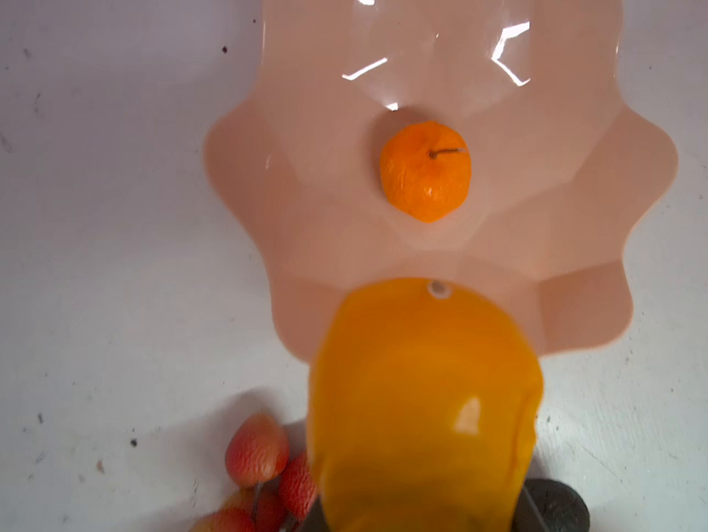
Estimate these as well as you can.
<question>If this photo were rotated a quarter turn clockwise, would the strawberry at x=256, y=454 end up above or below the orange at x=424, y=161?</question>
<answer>above</answer>
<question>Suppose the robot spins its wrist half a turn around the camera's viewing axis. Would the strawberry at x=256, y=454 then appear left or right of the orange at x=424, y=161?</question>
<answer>right</answer>
